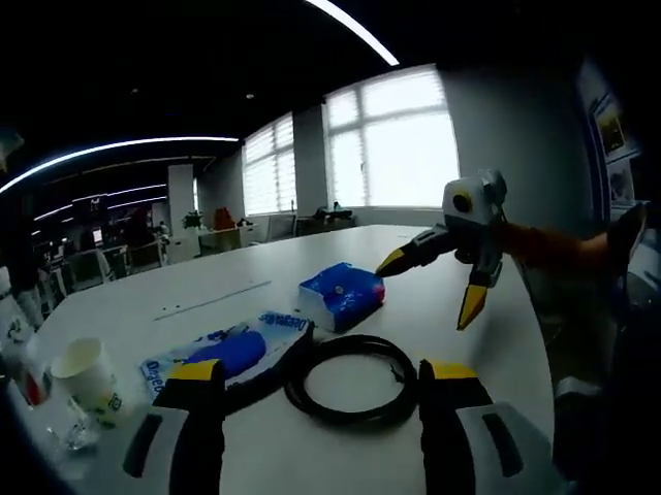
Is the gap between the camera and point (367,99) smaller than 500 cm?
Yes
